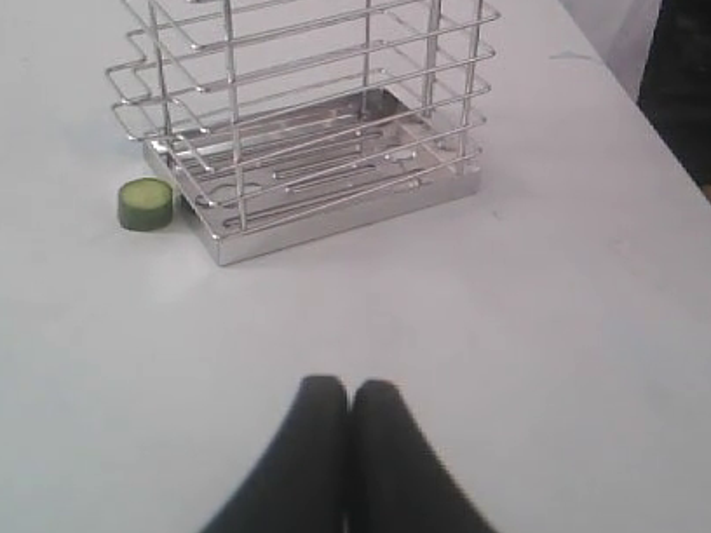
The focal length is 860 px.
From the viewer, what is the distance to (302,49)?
1.950 feet

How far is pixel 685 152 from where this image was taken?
1950 millimetres

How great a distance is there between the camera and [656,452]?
32.9 cm

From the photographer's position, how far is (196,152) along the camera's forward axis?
1.490 feet

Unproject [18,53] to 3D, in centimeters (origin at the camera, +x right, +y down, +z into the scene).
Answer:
(-22.4, -14.2, 56.5)

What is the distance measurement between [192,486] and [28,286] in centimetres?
13.5

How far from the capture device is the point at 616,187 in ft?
1.552

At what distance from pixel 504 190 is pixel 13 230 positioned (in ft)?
0.825

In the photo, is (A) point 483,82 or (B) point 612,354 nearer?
(B) point 612,354

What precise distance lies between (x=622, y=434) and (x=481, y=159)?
20.0cm

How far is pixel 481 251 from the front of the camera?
421mm

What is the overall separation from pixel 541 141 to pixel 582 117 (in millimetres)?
45

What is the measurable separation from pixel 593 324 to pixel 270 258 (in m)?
0.150

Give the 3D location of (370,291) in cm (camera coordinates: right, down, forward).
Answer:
(0.7, 1.1, 39.2)

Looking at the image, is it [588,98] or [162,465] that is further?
[588,98]

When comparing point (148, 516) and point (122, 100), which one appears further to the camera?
point (122, 100)

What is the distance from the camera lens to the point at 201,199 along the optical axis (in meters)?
0.431

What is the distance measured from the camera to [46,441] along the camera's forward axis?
317 millimetres

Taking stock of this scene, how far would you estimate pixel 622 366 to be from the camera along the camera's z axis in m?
0.364

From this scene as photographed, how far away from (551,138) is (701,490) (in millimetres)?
251

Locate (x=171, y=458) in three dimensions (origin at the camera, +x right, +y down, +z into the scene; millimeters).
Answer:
(-66, 69, 314)
